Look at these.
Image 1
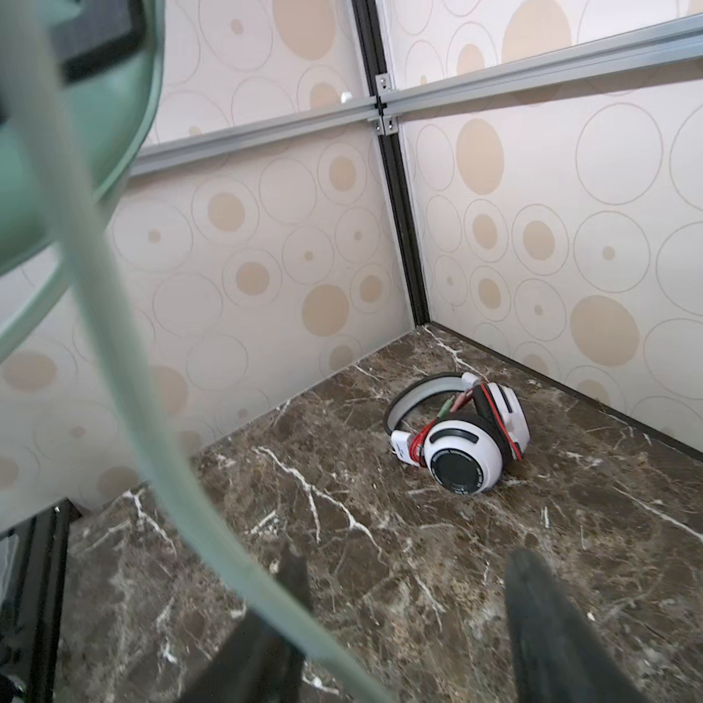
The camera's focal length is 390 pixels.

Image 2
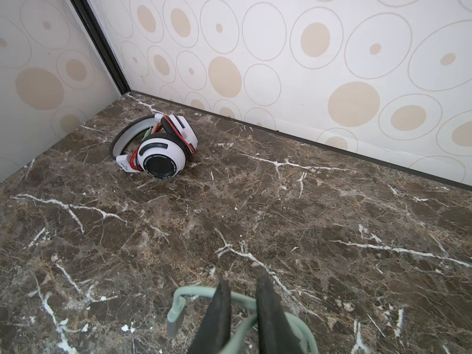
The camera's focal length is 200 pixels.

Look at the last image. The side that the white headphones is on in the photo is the left.
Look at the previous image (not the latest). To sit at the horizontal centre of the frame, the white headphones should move left.
